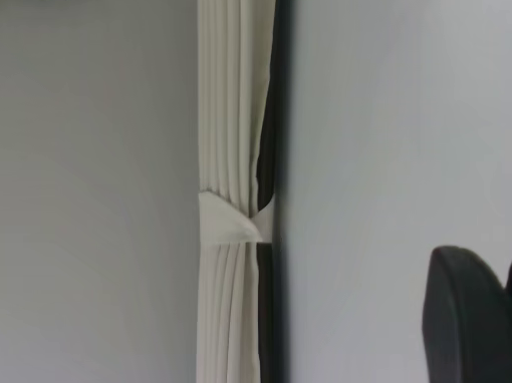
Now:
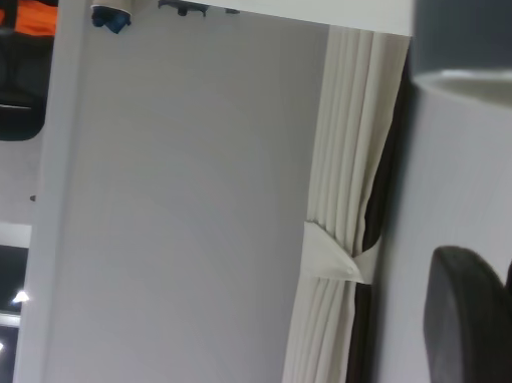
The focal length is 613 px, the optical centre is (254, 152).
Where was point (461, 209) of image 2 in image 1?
[343, 141]
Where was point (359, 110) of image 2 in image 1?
[237, 71]
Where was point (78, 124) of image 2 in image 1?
out of view
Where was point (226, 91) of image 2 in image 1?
[100, 74]
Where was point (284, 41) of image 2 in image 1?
[154, 17]
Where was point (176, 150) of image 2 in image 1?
[54, 142]
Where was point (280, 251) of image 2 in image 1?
[178, 230]
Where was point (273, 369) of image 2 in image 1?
[186, 351]
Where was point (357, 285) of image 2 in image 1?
[258, 245]
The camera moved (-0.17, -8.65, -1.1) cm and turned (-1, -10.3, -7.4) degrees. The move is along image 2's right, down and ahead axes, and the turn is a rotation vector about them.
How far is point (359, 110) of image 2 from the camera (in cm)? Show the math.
Same point in image 1: (237, 71)
Lens distortion: small
Without the rotation = (237, 71) rotated by (1, 10.3, 7.4) degrees = (359, 65)
Disparity in y = 65 - 110 = -45 px
Pixels from centre = 65 - 152 = -87 px
Depth = (focal length * move down - pixels from centre * move ahead) / disparity = (613 * (-8.65) - (-87) * (-1.1)) / (-45) = (-5302.45 - 95.7) / (-45) = -5398.15 / (-45) = 120.0 cm
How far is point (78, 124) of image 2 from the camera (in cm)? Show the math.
Same point in image 1: out of view, so can't triangulate
Depth by eye: about 150.0 cm
